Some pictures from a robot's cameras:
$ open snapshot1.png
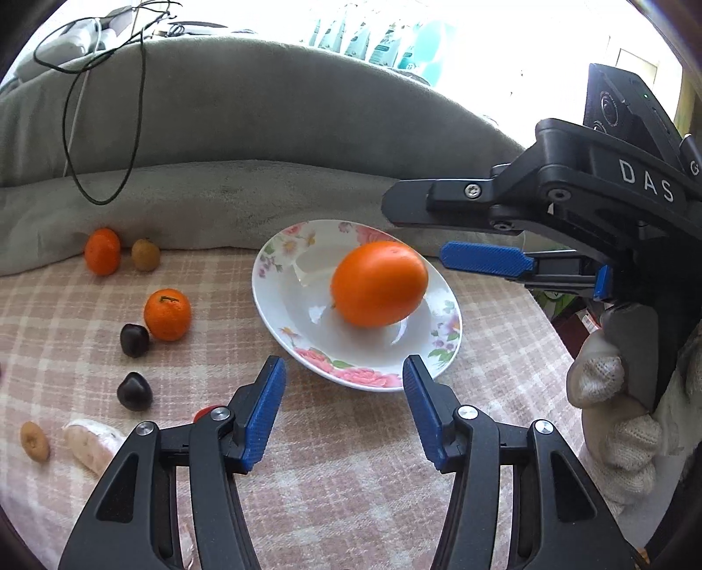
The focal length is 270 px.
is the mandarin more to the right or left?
Left.
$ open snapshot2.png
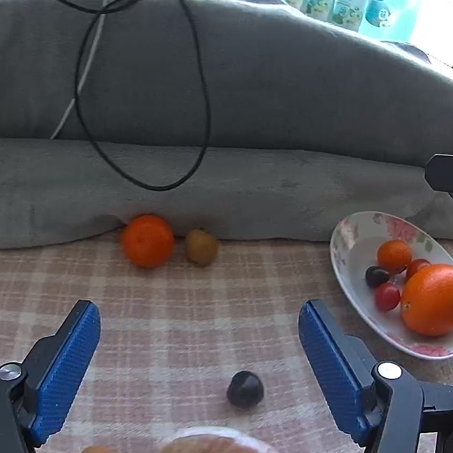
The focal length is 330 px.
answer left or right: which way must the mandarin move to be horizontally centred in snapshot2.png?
Left.
